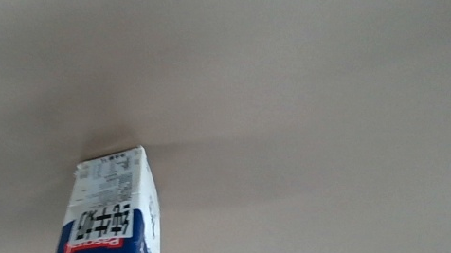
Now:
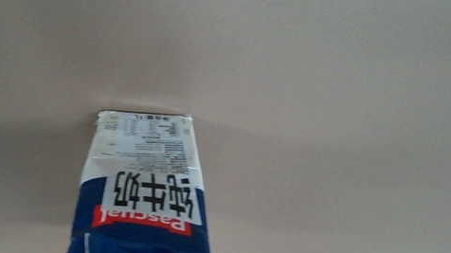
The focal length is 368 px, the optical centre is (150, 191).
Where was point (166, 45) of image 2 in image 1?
[102, 106]
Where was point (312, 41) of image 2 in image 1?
[205, 63]
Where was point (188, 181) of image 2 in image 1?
[128, 205]
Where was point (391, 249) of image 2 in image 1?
[362, 190]
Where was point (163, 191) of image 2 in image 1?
[108, 220]
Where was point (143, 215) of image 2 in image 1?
[92, 241]
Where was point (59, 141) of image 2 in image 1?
[59, 192]
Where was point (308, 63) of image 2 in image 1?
[211, 79]
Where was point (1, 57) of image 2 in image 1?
[0, 152]
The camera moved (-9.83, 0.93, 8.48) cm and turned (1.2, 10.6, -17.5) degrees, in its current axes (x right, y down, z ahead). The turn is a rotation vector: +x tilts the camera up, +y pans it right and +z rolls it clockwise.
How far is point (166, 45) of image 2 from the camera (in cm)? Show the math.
Same point in image 1: (102, 106)
Lens distortion: small
With the camera's turn undone = (102, 106) rotated by (-1.2, -10.6, 17.5) degrees = (60, 90)
Shift in x = 60 − 166 = -106 px
Pixels from centre = 60 − 150 = -90 px
Depth = (focal length × move right − pixels from centre × move ahead) / shift = (368 × (-9.83) − (-90) × 8.48) / (-106) = (-3617.44 − (-763.2)) / (-106) = -2854.24 / (-106) = 26.9 cm
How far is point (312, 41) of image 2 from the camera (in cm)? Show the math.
Same point in image 1: (205, 63)
Lens distortion: small
With the camera's turn undone = (205, 63) rotated by (-1.2, -10.6, 17.5) degrees = (171, 86)
Shift in x = 171 − 312 = -141 px
Pixels from centre = 171 − 150 = 21 px
Depth = (focal length × move right − pixels from centre × move ahead) / shift = (368 × (-9.83) − 21 × 8.48) / (-141) = (-3617.44 − 178.08) / (-141) = -3795.52 / (-141) = 26.9 cm
